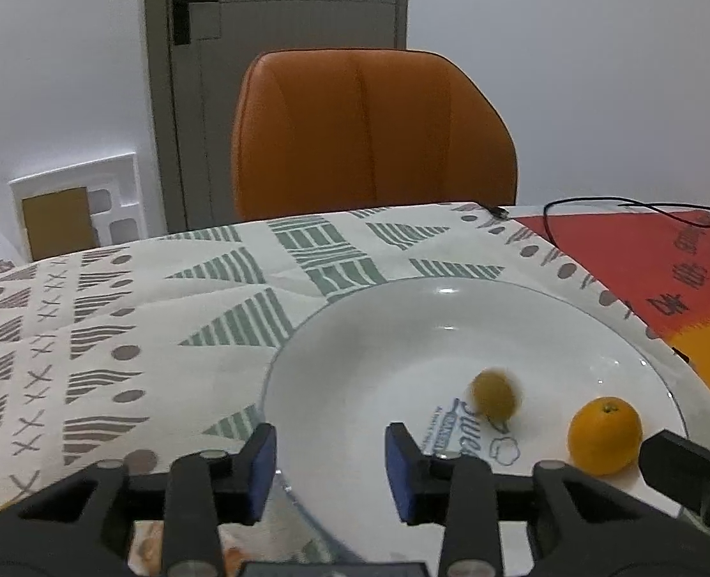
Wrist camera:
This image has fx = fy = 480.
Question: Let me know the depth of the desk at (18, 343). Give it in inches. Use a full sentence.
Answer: The camera sees the desk at (18, 343) at a depth of 10.8 in.

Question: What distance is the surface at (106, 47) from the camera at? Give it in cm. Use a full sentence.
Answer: The surface at (106, 47) lies at roughly 120.5 cm from the camera.

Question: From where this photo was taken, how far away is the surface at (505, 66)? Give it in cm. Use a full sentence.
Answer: The surface at (505, 66) lies at roughly 111.2 cm from the camera.

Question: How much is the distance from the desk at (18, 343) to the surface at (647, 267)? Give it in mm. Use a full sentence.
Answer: The distance of the desk at (18, 343) from the surface at (647, 267) is about 565 mm.

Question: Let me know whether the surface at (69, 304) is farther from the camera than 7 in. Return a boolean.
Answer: true

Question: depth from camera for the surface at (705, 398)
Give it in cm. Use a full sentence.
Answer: Relative to the camera, the surface at (705, 398) sits at a depth of 23.1 cm.

